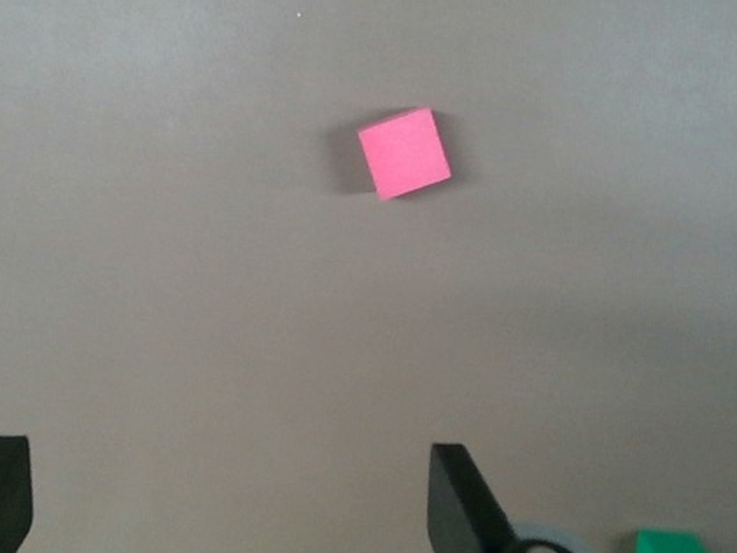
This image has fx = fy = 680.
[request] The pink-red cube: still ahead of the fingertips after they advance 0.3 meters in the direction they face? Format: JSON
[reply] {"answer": true}
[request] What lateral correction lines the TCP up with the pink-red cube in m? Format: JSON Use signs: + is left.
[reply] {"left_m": -0.113}
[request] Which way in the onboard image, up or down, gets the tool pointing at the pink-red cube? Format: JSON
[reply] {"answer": "up"}
